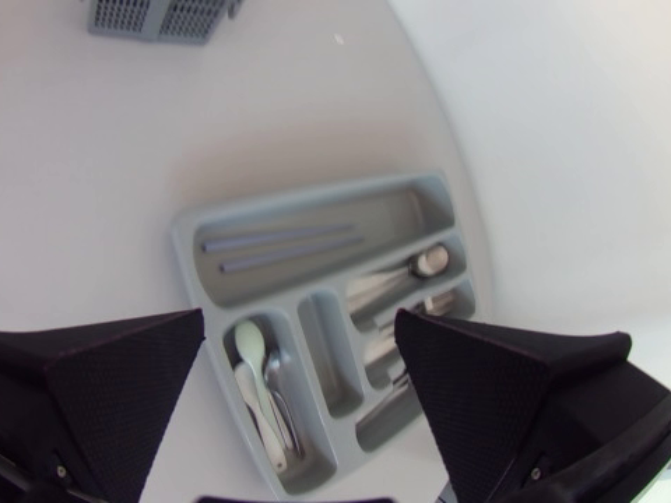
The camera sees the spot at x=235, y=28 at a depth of 30.8cm.
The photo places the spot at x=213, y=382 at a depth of 23.9cm.
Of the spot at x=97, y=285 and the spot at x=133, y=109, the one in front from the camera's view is the spot at x=97, y=285.
